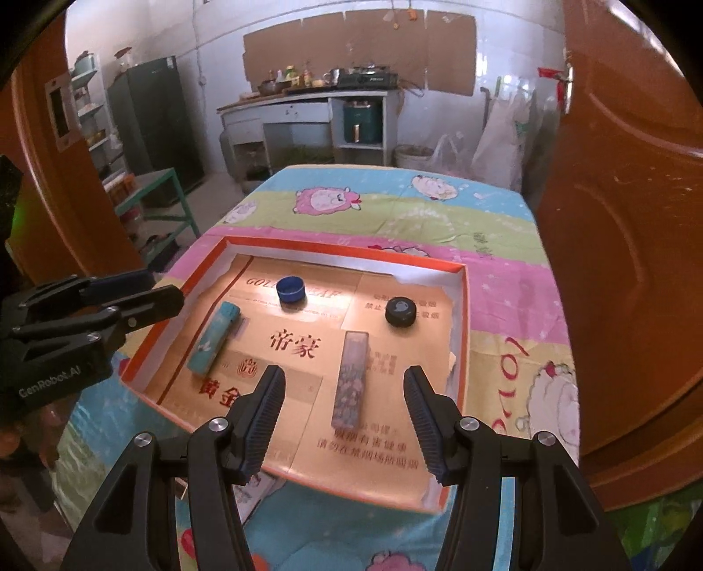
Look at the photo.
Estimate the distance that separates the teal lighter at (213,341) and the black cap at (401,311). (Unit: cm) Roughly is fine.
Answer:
Roughly 18 centimetres.
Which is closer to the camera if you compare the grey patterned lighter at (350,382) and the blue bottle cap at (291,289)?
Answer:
The grey patterned lighter.
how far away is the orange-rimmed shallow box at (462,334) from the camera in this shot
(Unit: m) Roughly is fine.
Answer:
Roughly 0.22 metres.
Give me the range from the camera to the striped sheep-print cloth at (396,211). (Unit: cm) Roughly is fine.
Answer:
Roughly 40 centimetres.
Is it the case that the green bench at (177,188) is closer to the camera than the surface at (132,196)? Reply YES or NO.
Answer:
NO.
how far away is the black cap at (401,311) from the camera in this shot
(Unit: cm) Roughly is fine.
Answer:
Roughly 25 centimetres.
